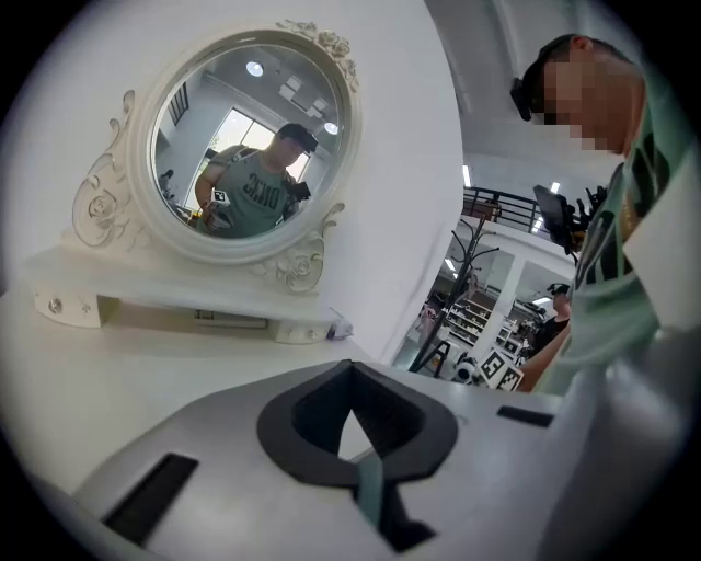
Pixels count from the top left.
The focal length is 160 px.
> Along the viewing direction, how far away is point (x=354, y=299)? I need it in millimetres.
Around 730 millimetres.
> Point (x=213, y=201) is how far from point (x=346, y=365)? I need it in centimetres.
43.6 centimetres
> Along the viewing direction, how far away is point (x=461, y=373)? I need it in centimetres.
About 209.5 centimetres.
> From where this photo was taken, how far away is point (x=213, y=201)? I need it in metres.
The camera is 0.292 metres from point (x=213, y=201).
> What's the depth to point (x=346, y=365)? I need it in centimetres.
9.9 centimetres or so.
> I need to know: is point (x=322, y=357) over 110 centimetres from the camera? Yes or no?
No.
